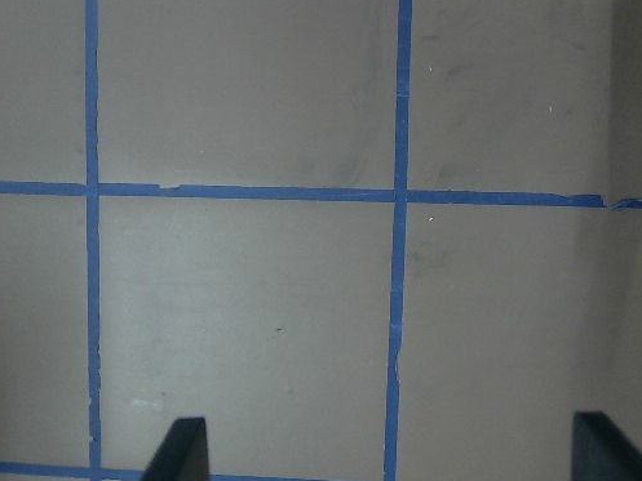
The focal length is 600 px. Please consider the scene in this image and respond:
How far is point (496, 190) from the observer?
452 millimetres

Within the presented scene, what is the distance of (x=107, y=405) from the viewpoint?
511 millimetres

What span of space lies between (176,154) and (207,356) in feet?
0.543

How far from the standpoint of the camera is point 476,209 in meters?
0.456

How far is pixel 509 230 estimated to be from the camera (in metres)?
0.456

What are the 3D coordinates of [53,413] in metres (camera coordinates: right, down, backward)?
(-0.223, 0.144, -0.517)

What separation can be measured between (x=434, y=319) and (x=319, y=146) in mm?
163

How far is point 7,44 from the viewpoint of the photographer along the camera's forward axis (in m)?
0.473

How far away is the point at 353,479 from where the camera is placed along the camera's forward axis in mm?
498

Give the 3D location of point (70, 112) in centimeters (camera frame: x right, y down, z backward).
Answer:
(-19.8, -10.1, -47.6)

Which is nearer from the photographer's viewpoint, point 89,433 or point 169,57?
point 169,57

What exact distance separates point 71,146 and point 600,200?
0.414 meters

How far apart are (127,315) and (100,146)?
0.453ft

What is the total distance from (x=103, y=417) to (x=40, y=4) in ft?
1.105

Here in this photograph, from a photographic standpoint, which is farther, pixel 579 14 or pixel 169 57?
pixel 169 57

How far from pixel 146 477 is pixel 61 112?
16.59 inches

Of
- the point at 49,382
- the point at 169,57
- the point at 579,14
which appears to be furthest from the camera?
the point at 49,382

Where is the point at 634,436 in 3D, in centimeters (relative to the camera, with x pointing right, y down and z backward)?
(24.8, 15.5, -46.9)

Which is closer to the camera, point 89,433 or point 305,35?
point 305,35

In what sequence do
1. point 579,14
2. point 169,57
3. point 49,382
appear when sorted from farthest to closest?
point 49,382, point 169,57, point 579,14

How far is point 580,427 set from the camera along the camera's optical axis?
141 millimetres

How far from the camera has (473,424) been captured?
48.1 cm

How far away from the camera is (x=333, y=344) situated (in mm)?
483
